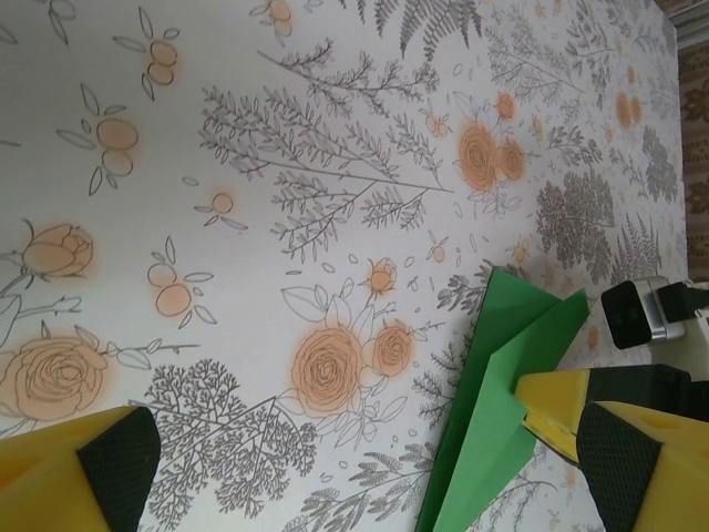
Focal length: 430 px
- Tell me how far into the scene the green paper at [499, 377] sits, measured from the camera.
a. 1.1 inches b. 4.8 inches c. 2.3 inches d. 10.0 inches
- d
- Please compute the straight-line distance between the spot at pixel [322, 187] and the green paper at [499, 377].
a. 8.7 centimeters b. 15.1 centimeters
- b
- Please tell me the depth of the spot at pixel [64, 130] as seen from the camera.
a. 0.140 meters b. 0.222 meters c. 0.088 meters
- a
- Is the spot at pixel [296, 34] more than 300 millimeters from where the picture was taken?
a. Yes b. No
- b
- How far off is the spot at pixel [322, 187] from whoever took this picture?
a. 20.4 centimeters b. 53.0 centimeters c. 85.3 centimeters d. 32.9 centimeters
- a
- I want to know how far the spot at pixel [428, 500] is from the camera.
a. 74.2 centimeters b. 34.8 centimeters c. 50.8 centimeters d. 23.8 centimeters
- d
